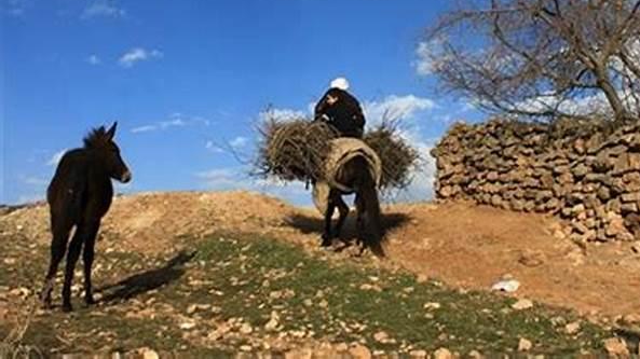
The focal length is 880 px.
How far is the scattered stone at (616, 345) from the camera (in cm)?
856.2
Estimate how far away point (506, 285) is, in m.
11.688
